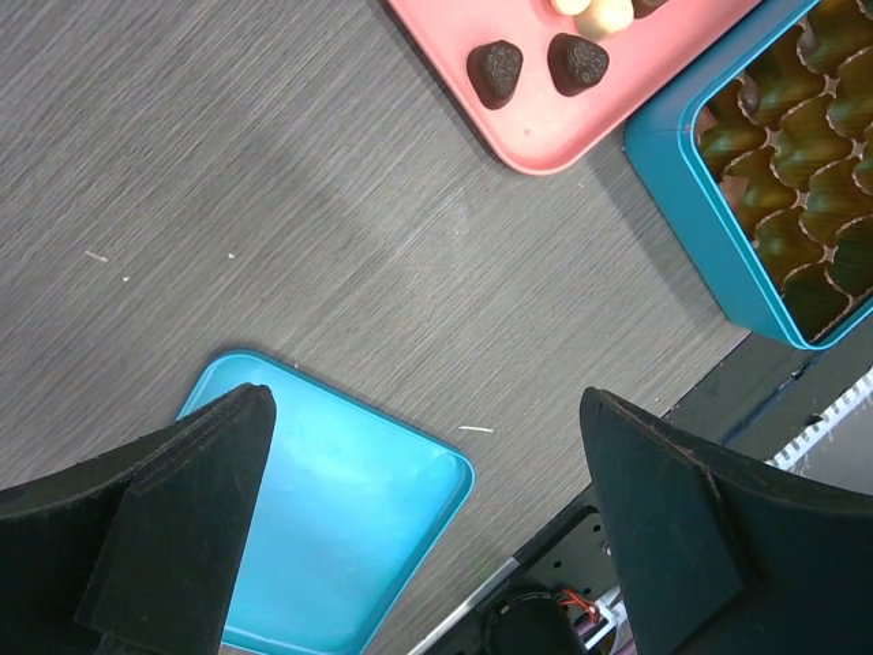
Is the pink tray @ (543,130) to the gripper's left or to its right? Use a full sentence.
Relative to the gripper, the pink tray @ (543,130) is on the right.
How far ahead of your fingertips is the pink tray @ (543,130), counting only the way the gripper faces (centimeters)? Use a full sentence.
To be level with the pink tray @ (543,130), the gripper must still advance 20.4cm.
